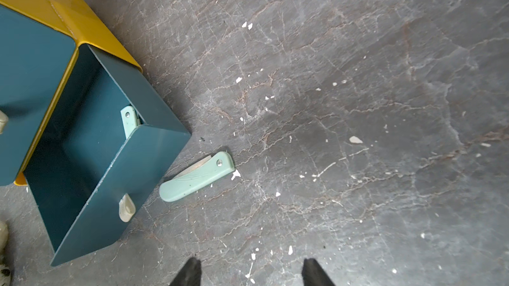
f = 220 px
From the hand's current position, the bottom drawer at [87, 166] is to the left.
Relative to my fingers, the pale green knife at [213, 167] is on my left.
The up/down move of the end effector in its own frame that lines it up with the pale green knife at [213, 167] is 0.027 meters down.
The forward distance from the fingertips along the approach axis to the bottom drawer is 0.199 meters.
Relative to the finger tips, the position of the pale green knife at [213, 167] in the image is higher.
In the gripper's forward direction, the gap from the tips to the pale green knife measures 0.120 meters.
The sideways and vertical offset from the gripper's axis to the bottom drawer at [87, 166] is 0.241 meters left and 0.075 meters down.
